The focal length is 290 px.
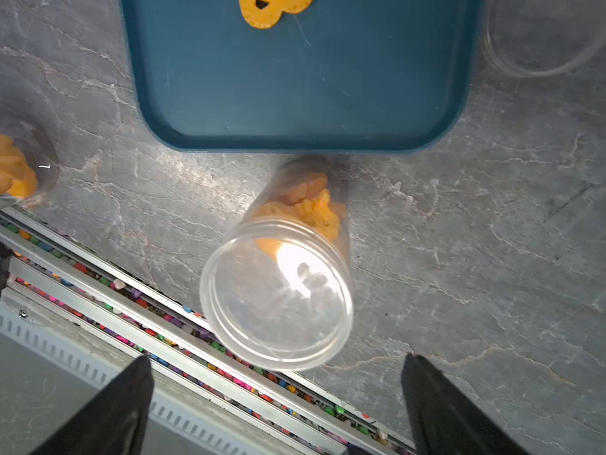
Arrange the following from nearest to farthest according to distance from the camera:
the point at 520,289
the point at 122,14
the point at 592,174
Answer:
the point at 122,14 < the point at 592,174 < the point at 520,289

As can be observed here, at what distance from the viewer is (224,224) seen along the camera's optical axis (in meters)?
0.242

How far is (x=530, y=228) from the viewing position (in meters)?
0.227

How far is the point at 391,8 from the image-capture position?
176mm

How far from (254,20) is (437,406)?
201mm

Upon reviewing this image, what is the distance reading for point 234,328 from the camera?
0.132 m

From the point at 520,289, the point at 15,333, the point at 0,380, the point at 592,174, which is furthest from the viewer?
the point at 0,380

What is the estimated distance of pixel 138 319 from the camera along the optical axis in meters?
0.294

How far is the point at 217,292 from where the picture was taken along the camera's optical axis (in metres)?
0.125

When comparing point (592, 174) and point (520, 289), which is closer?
point (592, 174)

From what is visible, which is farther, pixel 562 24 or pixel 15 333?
pixel 15 333

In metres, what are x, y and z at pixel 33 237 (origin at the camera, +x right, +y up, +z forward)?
(-0.290, -0.010, 0.286)

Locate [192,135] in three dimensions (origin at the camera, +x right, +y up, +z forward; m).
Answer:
(-0.086, 0.067, 0.212)

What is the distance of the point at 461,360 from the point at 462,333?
2.8 cm

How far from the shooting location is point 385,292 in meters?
0.256

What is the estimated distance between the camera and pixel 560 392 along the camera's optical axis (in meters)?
0.282

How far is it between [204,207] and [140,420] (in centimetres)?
16.8

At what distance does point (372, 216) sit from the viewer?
0.757ft

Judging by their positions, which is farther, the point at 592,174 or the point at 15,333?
the point at 15,333

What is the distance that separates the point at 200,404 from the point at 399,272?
0.258 meters

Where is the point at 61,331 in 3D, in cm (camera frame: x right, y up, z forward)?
(-26.8, -10.7, 30.3)

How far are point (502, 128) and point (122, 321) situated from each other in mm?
371

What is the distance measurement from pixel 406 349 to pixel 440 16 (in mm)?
242
